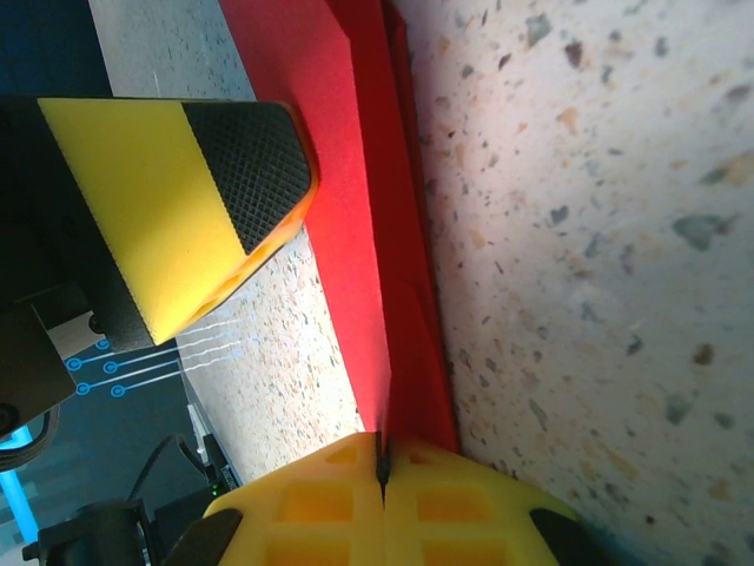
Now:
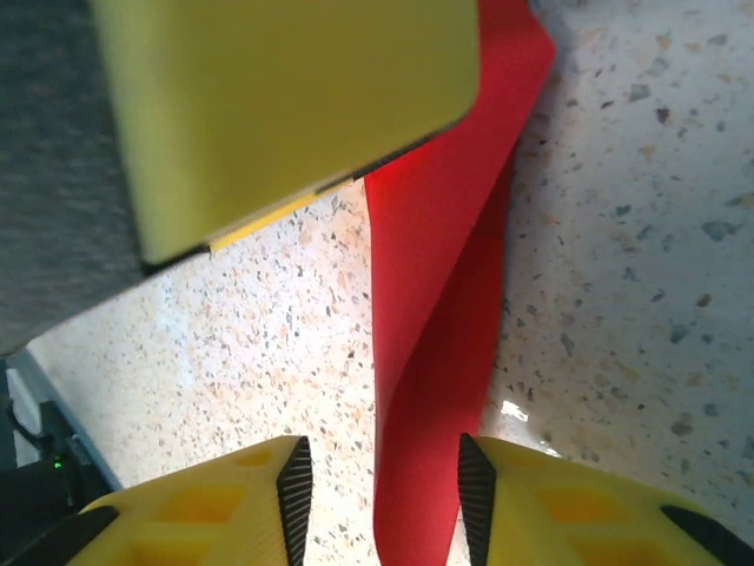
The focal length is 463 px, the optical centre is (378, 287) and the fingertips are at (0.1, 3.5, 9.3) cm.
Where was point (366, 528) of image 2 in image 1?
out of view
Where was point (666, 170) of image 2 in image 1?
[599, 141]
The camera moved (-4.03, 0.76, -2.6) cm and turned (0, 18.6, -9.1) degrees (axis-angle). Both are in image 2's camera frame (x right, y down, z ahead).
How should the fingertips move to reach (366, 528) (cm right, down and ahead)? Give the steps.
Same point in image 1: out of view, so can't triangulate
Depth by eye: about 14.3 cm
Right of the camera = (x - centre x) * depth / focal length = (366 - 378) * 14.3 / 463 = -0.4 cm
Down from the camera = (y - centre y) * depth / focal length = (528 - 287) * 14.3 / 463 = 7.4 cm
Offset = (right, down, depth) - fingertips = (-0.4, 7.4, 14.3) - (0.1, 3.5, 9.3) = (-0.5, 3.9, 5.0) cm
Would closing now pinch that exact spot? no
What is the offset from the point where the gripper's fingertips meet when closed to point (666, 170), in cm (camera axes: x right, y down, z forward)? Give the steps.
Same point in image 1: (599, 141)
Lens distortion: small
Corrected for the turn = (599, 141) rotated by (0, -18.6, 9.1) degrees = (452, 177)
Shift in x = 452 - 666 = -214 px
Pixels from centre = 452 - 378 = 74 px
Depth = (focal length * move right - pixels from centre * move ahead) / shift = (463 * (-4.03) - 74 * (-2.6)) / (-214) = (-1865.89 - (-192.4)) / (-214) = -1673.49 / (-214) = 7.8 cm
Right of the camera = (x - centre x) * depth / focal length = (666 - 378) * 7.8 / 463 = 4.9 cm
Down from the camera = (y - centre y) * depth / focal length = (170 - 287) * 7.8 / 463 = -2.0 cm
Offset = (right, down, depth) - fingertips = (4.9, -2.0, 7.8) - (0.1, 3.5, 9.3) = (4.8, -5.5, -1.5) cm
Would closing now pinch that exact spot? no
